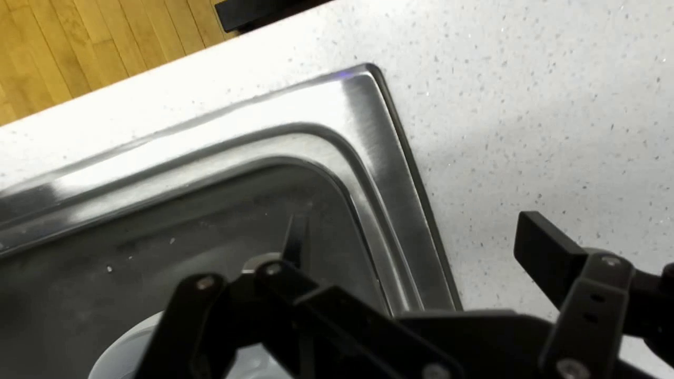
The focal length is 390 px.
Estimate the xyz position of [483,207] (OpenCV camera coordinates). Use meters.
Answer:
(0.099, 0.011, 0.266)

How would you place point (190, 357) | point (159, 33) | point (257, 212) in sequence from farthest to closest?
point (159, 33)
point (257, 212)
point (190, 357)

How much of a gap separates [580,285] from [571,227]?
195mm

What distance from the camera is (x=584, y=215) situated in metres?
0.262

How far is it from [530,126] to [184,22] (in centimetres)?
129.4

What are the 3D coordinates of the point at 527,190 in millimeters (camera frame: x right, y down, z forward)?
(126, 0, 260)

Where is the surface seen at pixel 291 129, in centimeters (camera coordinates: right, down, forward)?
(-3.2, -4.0, 25.4)

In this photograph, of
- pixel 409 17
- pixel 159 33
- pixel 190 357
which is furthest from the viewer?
pixel 159 33

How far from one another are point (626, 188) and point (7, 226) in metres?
0.423

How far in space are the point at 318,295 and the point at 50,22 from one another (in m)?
1.617

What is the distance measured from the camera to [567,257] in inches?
4.98

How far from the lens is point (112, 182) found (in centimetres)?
26.1

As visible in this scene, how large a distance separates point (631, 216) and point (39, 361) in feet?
1.449

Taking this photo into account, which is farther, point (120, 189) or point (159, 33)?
point (159, 33)

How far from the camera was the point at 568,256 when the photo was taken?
12.6cm

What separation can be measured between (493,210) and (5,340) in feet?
1.224

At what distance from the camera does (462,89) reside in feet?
0.819

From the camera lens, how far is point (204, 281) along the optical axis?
0.352 feet

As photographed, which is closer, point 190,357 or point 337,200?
point 190,357

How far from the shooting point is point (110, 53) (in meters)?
1.285

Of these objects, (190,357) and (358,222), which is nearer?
(190,357)

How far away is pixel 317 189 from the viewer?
0.270 m

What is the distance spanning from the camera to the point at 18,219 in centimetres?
26.6
